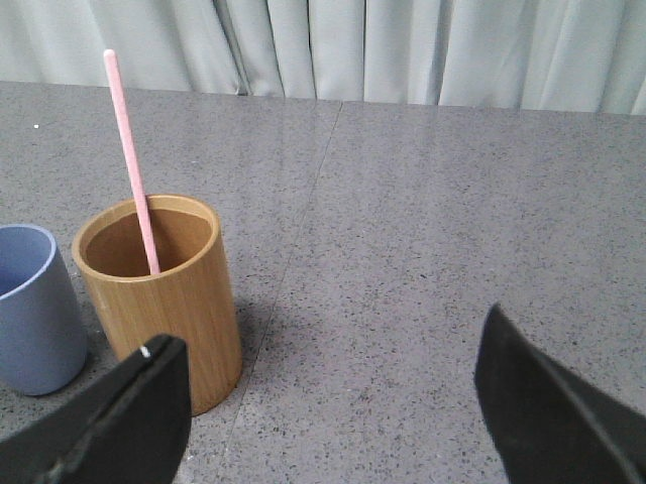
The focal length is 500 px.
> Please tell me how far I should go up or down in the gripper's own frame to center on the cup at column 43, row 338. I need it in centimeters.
Down by 10.7 cm.
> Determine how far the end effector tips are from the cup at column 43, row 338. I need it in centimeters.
About 27.5 cm.
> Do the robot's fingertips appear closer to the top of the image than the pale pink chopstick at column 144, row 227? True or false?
False.
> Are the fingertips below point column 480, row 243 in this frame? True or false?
True.
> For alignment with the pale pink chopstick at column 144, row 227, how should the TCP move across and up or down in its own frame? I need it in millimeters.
Left by 112 mm, down by 35 mm.
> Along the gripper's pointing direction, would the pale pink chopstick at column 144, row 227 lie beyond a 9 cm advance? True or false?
True.
